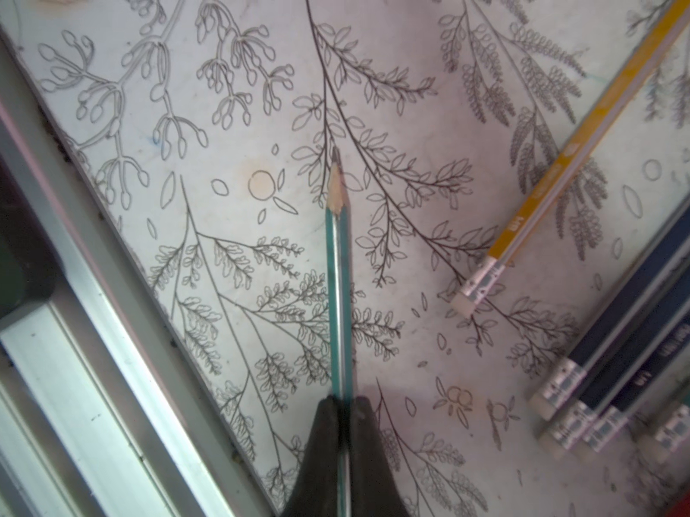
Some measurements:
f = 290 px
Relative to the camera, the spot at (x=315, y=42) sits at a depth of 3.7 inches.
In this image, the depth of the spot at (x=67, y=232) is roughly 3.7 inches.
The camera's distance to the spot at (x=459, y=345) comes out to 3.9 inches.
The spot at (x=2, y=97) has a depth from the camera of 3.7 inches.
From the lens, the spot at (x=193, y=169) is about 3.8 inches away.
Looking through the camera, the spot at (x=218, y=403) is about 4.0 inches away.
